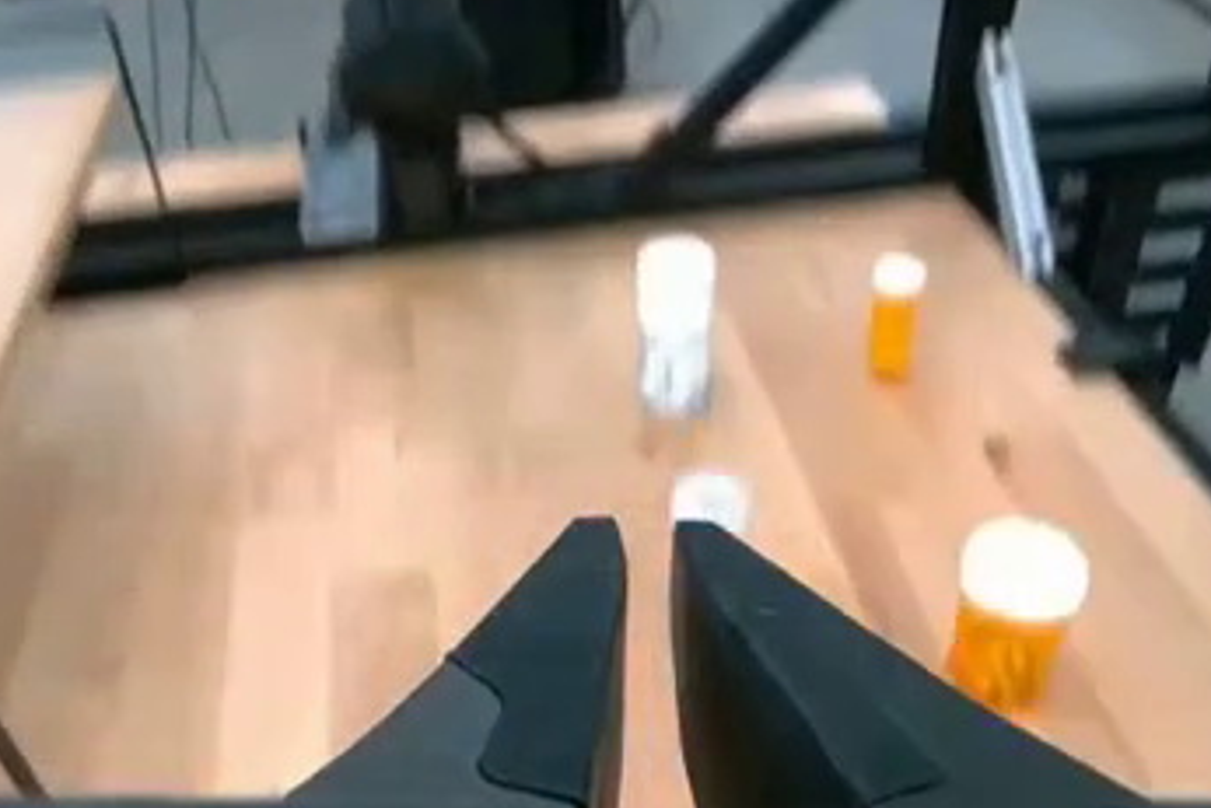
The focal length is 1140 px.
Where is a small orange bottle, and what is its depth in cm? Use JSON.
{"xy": [897, 278], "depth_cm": 59.0}
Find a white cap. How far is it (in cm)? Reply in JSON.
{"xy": [1020, 554], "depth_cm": 43.1}
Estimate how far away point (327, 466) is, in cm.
59.3
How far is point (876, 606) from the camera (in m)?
0.497
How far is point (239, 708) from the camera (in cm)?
47.6
